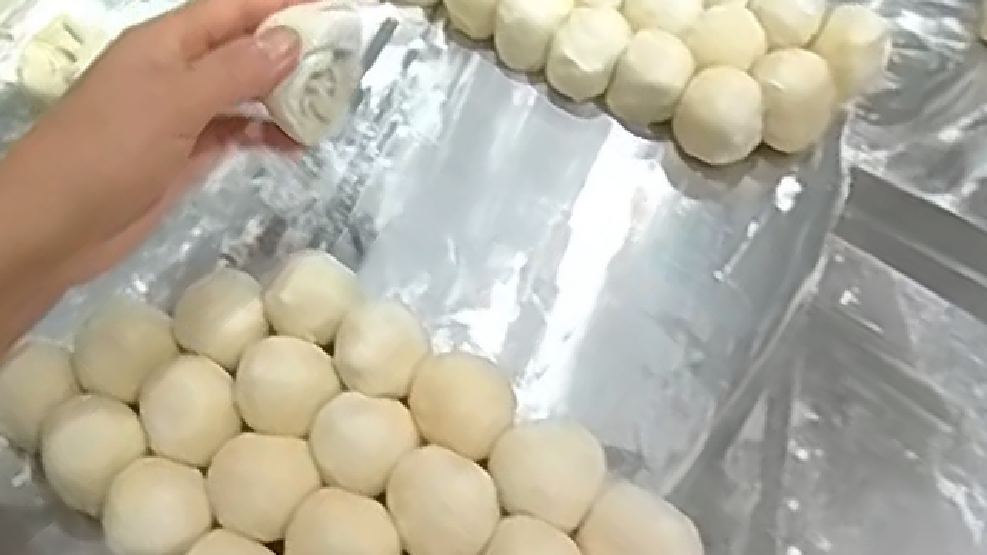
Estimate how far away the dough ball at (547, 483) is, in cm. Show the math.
Opposite edges: (487, 470), (607, 470)
Real size ~ 4.8 cm
Apparent size = 607 - 487 = 120 px
Focal length ~ 1000 px
Depth = focal length * real size / apparent size = 1000 * 4.8 / 120 = 40.0 cm
